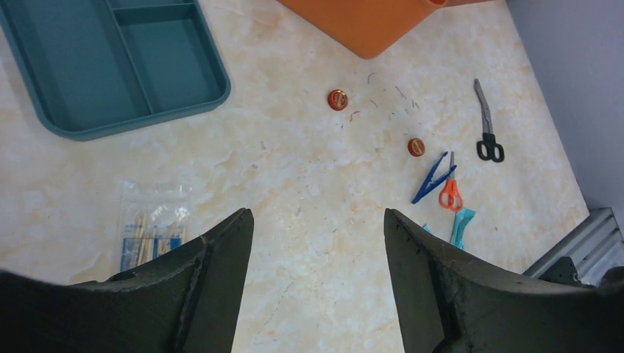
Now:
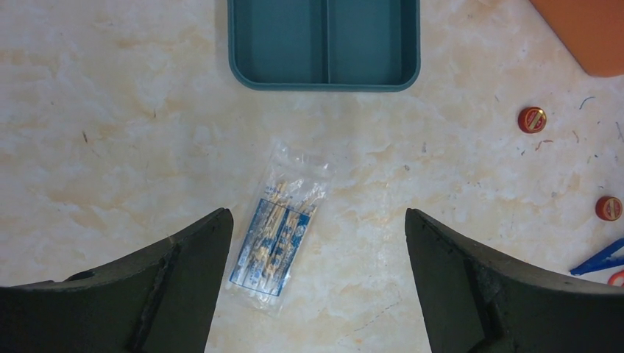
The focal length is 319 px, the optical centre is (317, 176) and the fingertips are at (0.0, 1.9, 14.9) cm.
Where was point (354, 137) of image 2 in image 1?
[197, 156]
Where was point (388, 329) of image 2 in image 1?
[294, 310]
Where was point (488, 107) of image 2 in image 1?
[302, 100]
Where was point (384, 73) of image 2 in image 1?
[203, 93]
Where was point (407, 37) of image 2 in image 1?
[212, 61]
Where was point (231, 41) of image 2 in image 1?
[36, 101]
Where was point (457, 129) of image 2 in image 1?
[284, 123]
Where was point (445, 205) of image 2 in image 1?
[299, 186]
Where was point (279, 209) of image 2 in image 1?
[147, 242]
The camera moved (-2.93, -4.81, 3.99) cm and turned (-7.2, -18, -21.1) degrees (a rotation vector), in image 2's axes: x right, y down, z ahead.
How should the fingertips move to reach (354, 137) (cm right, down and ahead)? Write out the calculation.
In image 1: (197, 156)
Lens distortion: small
Corrected for the turn = (197, 156) rotated by (7.2, 18, 21.1) degrees = (321, 95)
Parallax in y = 95 - 137 = -42 px
Pixels from centre = 95 - 176 = -81 px
Depth = (focal length * move down - pixels from centre * move ahead) / parallax = (319 * (-4.81) - (-81) * 3.99) / (-42) = (-1534.39 - (-323.19)) / (-42) = -1211.2 / (-42) = 28.8 cm
Right of the camera = (x - centre x) * depth / focal length = (354 - 317) * 28.8 / 319 = 3.3 cm
Down from the camera = (y - centre y) * depth / focal length = (137 - 176) * 28.8 / 319 = -3.5 cm
Offset = (right, down, depth) - fingertips = (3.3, -3.5, 28.8) - (0.0, 1.9, 14.9) = (3.3, -5.4, 13.9) cm
Between the fingers? no
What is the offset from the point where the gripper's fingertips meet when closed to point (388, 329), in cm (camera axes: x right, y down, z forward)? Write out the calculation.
In image 1: (294, 310)
Lens distortion: small
Corrected for the turn = (294, 310) rotated by (7.2, 18, 21.1) degrees = (354, 268)
Parallax in y = 268 - 329 = -61 px
Pixels from centre = 268 - 176 = 92 px
Depth = (focal length * move down - pixels from centre * move ahead) / parallax = (319 * (-4.81) - 92 * 3.99) / (-61) = (-1534.39 - 367.08) / (-61) = -1901.47 / (-61) = 31.2 cm
Right of the camera ≈ 7.1 cm
Down from the camera ≈ 15.1 cm
Offset = (right, down, depth) - fingertips = (7.1, 15.1, 31.2) - (0.0, 1.9, 14.9) = (7.1, 13.2, 16.3) cm
Between the fingers? no
